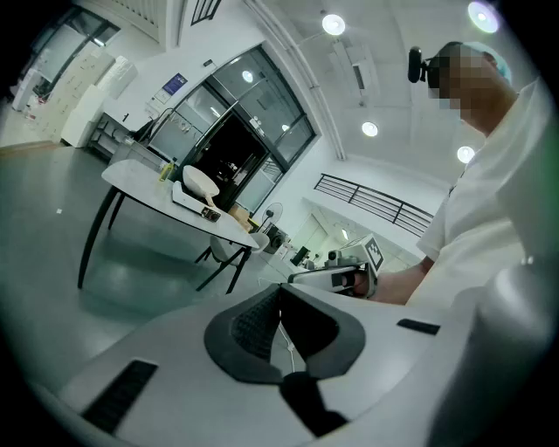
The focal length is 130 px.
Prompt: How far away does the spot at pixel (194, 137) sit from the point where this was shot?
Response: Estimated at 226.8 centimeters.

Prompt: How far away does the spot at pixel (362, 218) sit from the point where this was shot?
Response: Estimated at 361.9 centimeters.

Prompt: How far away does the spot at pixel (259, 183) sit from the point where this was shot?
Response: Estimated at 391.4 centimeters.

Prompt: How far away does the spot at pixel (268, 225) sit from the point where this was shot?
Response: Estimated at 387.4 centimeters.

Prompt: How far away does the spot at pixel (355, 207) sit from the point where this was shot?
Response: Estimated at 385.8 centimeters.

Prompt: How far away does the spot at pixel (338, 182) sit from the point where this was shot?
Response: Estimated at 438.7 centimeters.

